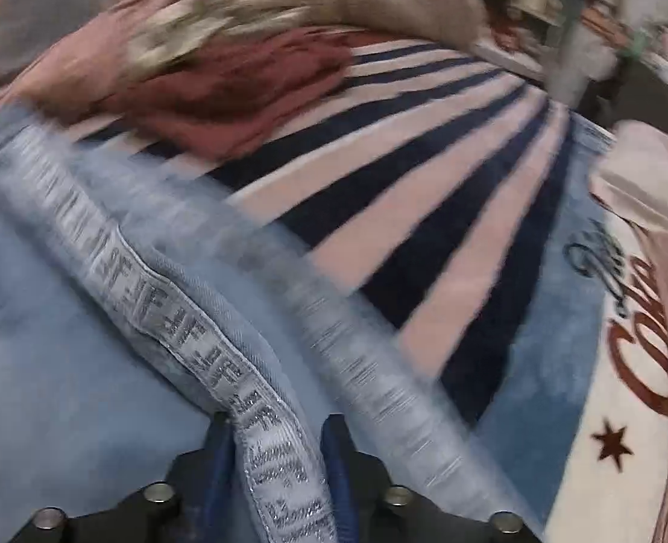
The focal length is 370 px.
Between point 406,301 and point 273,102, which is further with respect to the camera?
point 273,102

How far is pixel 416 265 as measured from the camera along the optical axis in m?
0.227

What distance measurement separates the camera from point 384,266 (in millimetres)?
219

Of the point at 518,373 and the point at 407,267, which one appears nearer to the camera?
the point at 518,373

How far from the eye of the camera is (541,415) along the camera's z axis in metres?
0.173

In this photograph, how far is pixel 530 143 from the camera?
45.6cm

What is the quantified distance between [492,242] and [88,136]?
354mm

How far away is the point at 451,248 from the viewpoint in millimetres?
247

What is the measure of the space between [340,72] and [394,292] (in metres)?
0.297

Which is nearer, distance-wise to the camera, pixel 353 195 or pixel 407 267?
pixel 407 267

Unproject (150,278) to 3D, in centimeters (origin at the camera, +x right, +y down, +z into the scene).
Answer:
(-7.0, 0.1, 12.9)

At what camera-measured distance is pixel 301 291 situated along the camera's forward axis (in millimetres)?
155

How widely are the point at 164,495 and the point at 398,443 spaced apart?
83 millimetres

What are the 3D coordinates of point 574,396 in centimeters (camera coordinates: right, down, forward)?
(15.4, 6.8, 18.6)

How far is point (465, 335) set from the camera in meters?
0.199

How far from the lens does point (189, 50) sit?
0.262m

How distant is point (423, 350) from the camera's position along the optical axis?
0.609 feet

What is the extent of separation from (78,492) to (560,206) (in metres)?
0.450

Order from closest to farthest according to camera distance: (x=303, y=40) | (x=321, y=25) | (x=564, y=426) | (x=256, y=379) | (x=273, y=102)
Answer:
1. (x=256, y=379)
2. (x=564, y=426)
3. (x=273, y=102)
4. (x=303, y=40)
5. (x=321, y=25)

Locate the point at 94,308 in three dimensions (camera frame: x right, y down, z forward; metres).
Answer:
(-0.103, 0.013, 0.136)

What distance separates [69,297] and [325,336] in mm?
119

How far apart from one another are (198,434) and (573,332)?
24.5 centimetres

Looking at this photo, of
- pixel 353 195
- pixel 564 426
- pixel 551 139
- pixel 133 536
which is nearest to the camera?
pixel 133 536
